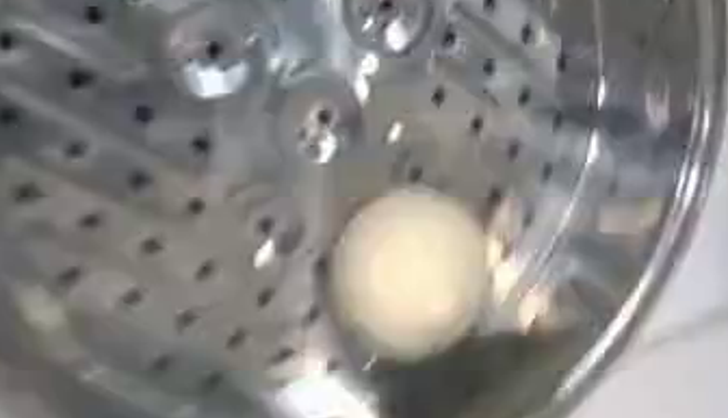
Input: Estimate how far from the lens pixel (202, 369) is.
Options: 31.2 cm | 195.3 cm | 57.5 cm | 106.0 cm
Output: 31.2 cm
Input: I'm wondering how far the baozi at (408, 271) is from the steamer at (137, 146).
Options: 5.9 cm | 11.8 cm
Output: 11.8 cm
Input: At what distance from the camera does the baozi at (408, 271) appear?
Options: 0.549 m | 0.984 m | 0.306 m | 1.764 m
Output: 0.306 m
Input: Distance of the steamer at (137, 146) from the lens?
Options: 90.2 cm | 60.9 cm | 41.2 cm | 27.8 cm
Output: 27.8 cm
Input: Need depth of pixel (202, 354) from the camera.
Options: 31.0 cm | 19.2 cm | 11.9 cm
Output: 31.0 cm
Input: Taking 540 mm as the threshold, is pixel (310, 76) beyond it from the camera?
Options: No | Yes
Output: No
